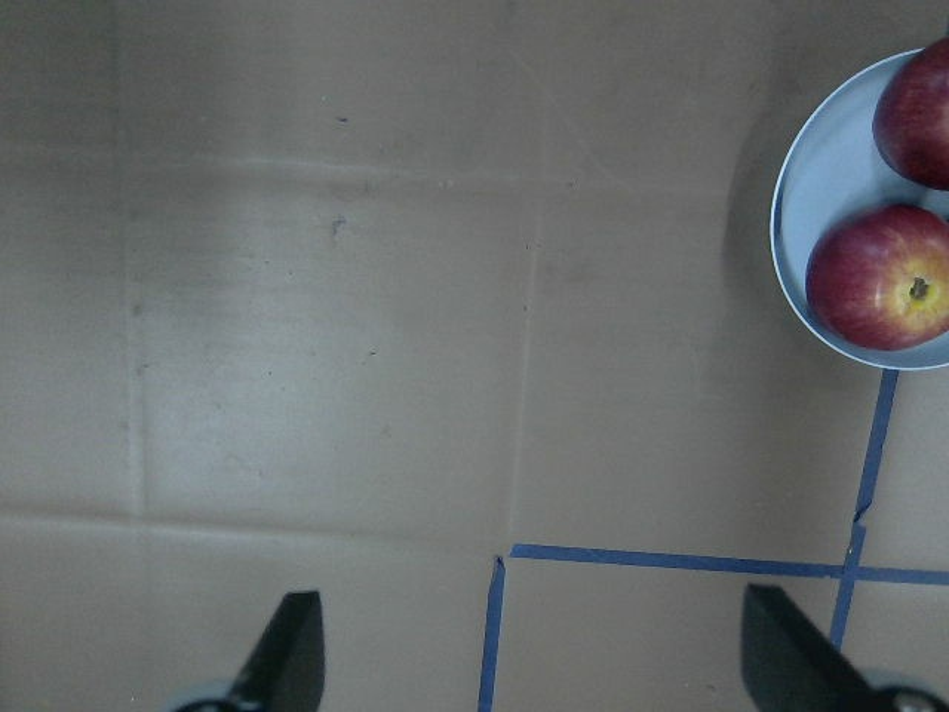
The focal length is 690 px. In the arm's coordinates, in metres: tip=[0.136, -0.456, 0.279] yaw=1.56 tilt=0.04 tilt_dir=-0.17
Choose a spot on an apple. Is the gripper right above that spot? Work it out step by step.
Apple: pixel (878, 267)
Spot straight below the gripper: (502, 385)
Gap right in the image ≈ 0.193 m
Gap up in the image ≈ 0.070 m
Image right, in the arm's axes = (cos(yaw), sin(yaw)) = (cos(1.56), sin(1.56)) = (0.011, 1.000)
Image up, in the arm's axes = (-sin(yaw), cos(yaw)) = (-1.000, 0.011)
Move = gap right * image right + gap up * image up = 0.193 * (0.011, 1.000) + 0.070 * (-1.000, 0.011) = (-0.068, 0.194) m
Target = tip + move = (0.136, -0.456) + (-0.068, 0.194) = (0.068, -0.262) m
Length of the move = sqrt((-0.068)^2 + 0.194^2) = 0.206 m
Lined up (within 0.02 m)? 0.206 >= 0.02, so no
